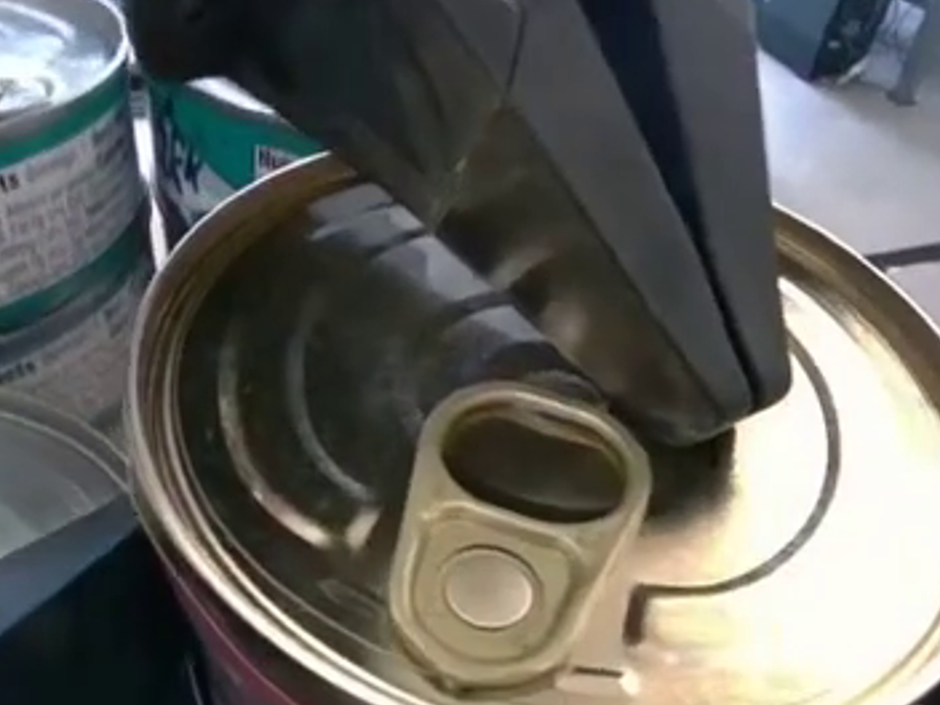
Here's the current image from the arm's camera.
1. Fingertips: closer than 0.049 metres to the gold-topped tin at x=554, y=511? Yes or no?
Yes.
